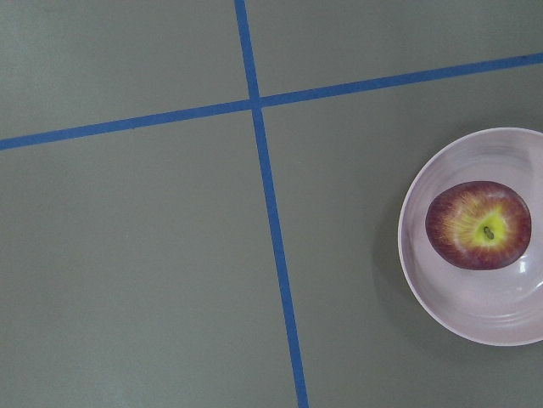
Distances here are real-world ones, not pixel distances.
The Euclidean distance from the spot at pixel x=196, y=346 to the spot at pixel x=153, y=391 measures 6.4 cm.
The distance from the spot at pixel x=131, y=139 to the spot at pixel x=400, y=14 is 29.3 cm.
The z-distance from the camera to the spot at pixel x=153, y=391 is 39.9 cm.
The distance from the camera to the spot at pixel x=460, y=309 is 37.9 cm.
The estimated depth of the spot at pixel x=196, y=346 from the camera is 39.7 cm.
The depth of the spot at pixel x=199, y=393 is 39.7 cm.
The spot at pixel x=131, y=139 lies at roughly 39.5 cm from the camera.
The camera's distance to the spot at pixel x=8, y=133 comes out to 39.9 cm.
